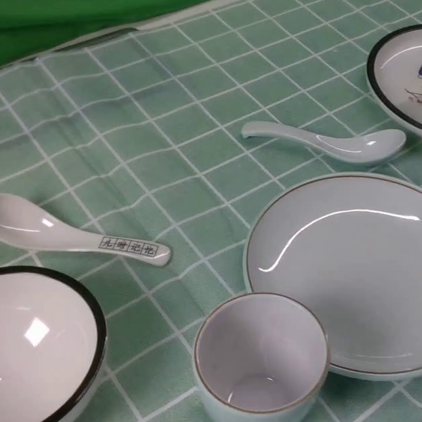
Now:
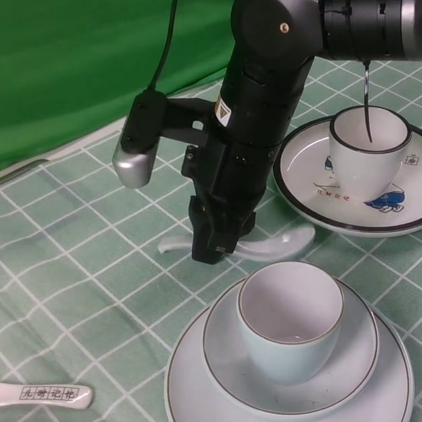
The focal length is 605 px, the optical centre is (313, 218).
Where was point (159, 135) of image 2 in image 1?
moved
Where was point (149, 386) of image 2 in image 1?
[226, 255]
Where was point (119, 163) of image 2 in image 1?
moved
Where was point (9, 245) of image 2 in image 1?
[95, 104]
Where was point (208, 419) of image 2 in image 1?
[284, 294]
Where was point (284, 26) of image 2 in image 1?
moved
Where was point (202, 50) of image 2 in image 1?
out of view
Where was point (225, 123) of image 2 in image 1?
moved
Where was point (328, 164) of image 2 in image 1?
out of view
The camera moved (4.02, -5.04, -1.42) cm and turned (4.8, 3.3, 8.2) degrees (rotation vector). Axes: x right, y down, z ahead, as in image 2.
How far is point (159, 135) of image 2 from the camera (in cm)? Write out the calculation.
In image 1: it moved, so can't triangulate
Estimated depth: about 43.4 cm
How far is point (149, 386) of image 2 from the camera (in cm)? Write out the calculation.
In image 1: (226, 255)
Lens distortion: small
With the camera's turn undone = (226, 255) rotated by (-4.8, -3.3, -8.2) degrees = (199, 322)
Shift in y = 322 - 386 = -64 px
Pixels from centre = 322 - 218 = 104 px
Depth = (focal length * move down - pixels from centre * move ahead) / shift = (605 * (-5.04) - 104 * (-1.42)) / (-64) = (-3049.2 - (-147.68)) / (-64) = -2901.52 / (-64) = 45.3 cm
